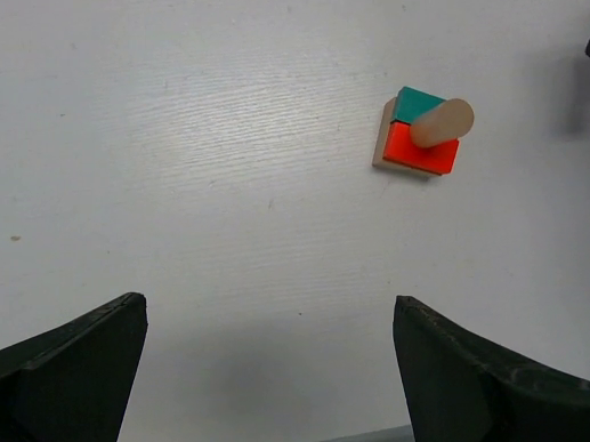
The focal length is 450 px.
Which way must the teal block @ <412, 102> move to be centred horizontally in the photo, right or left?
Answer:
left
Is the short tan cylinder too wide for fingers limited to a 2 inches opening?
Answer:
no
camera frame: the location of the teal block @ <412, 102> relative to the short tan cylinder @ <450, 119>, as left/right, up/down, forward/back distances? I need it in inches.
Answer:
left by 0.4 inches, then up by 1.0 inches, then forward by 1.8 inches
